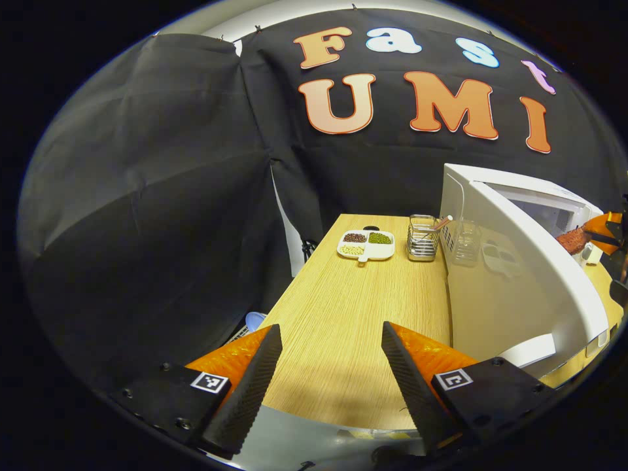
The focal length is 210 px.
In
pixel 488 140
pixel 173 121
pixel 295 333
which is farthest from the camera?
pixel 488 140

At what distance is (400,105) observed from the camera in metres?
0.599

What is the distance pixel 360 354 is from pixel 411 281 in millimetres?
237

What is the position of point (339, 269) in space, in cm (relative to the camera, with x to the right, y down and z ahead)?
(6.3, 9.7, 52.0)

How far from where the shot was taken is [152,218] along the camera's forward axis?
0.449 meters

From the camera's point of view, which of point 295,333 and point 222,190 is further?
point 222,190

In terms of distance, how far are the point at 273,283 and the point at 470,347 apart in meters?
0.987

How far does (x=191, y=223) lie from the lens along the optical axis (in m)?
0.578

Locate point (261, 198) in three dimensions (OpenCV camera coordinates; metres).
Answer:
(-0.235, -0.186, 0.894)

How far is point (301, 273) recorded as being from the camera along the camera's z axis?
0.519 m

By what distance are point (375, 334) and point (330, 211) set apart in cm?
79.4

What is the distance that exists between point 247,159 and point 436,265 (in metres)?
0.796

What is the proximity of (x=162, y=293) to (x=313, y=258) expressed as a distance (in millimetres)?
488

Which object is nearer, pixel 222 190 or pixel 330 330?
pixel 330 330

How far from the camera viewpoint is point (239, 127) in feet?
2.316

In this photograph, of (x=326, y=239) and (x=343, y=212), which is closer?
(x=326, y=239)

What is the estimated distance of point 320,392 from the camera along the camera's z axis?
225mm

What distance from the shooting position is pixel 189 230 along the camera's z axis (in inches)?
22.62

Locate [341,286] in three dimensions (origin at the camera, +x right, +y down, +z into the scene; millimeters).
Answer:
(62, 133, 458)

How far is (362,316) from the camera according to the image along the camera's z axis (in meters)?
0.367

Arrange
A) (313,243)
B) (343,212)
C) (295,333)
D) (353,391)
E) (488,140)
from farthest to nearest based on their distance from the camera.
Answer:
(313,243), (343,212), (488,140), (295,333), (353,391)

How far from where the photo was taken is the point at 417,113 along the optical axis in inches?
23.35

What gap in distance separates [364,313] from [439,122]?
788 millimetres
